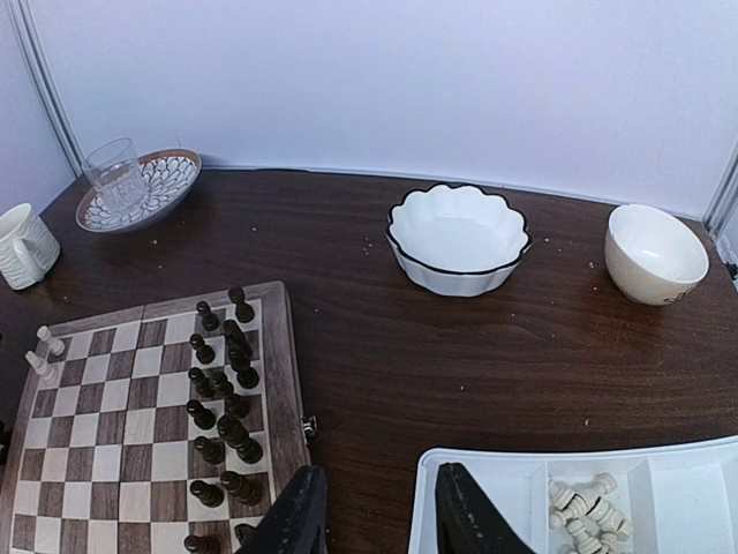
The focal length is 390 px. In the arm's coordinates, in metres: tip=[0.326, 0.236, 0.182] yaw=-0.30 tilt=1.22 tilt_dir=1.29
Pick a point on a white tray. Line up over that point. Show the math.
White tray: pixel (677, 491)
Going straight down, the gripper lands at: (399, 548)
Gap right in the picture ≈ 0.218 m
Gap up in the picture ≈ 0.003 m
Picture right, in the arm's axes = (cos(yaw), sin(yaw)) = (cos(-0.30), sin(-0.30)) = (0.955, -0.296)
Picture up, in the arm's axes = (-sin(yaw), cos(yaw)) = (0.296, 0.955)
Move = gap right × picture right + gap up × picture up = 0.218 × (0.955, -0.296) + 0.003 × (0.296, 0.955) = (0.209, -0.062) m
Target = tip + move = (0.326, 0.236) + (0.209, -0.062) = (0.535, 0.174) m
Distance to move = √(0.209² + (-0.062)²) = 0.218 m
Lined up before the move (within 0.02 m)? 0.218 ≥ 0.02, so no
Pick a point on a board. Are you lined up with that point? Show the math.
Board: pixel (104, 462)
Going straight down, the gripper lands at: (399, 548)
Gap right in the picture ≈ -0.220 m
Gap up in the picture ≈ 0.035 m
Picture right, in the arm's axes = (cos(yaw), sin(yaw)) = (cos(-0.30), sin(-0.30)) = (0.955, -0.296)
Picture up, in the arm's axes = (-sin(yaw), cos(yaw)) = (0.296, 0.955)
Move = gap right × picture right + gap up × picture up = -0.220 × (0.955, -0.296) + 0.035 × (0.296, 0.955) = (-0.200, 0.099) m
Target = tip + move = (0.326, 0.236) + (-0.200, 0.099) = (0.126, 0.335) m
Distance to move = √((-0.200)² + 0.099²) = 0.223 m
Lined up (within 0.02 m)? 0.223 ≥ 0.02, so no
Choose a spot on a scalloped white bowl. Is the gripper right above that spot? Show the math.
Scalloped white bowl: pixel (457, 239)
Going straight down, the gripper lands at: (399, 548)
Gap right in the picture ≈ 0.074 m
Gap up in the picture ≈ 0.291 m
Picture right, in the arm's axes = (cos(yaw), sin(yaw)) = (cos(-0.30), sin(-0.30)) = (0.955, -0.296)
Picture up, in the arm's axes = (-sin(yaw), cos(yaw)) = (0.296, 0.955)
Move = gap right × picture right + gap up × picture up = 0.074 × (0.955, -0.296) + 0.291 × (0.296, 0.955) = (0.157, 0.256) m
Target = tip + move = (0.326, 0.236) + (0.157, 0.256) = (0.483, 0.492) m
Distance to move = √(0.157² + 0.256²) = 0.300 m
Lined up (within 0.02 m)? 0.300 ≥ 0.02, so no
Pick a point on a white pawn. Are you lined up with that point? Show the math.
White pawn: pixel (54, 345)
Going straight down, the gripper lands at: (399, 548)
Gap right in the picture ≈ -0.326 m
Gap up in the picture ≈ 0.133 m
Picture right, in the arm's axes = (cos(yaw), sin(yaw)) = (cos(-0.30), sin(-0.30)) = (0.955, -0.296)
Picture up, in the arm's axes = (-sin(yaw), cos(yaw)) = (0.296, 0.955)
Move = gap right × picture right + gap up × picture up = -0.326 × (0.955, -0.296) + 0.133 × (0.296, 0.955) = (-0.272, 0.224) m
Target = tip + move = (0.326, 0.236) + (-0.272, 0.224) = (0.054, 0.460) m
Distance to move = √((-0.272)² + 0.224²) = 0.352 m
Lined up (within 0.02 m)? 0.352 ≥ 0.02, so no
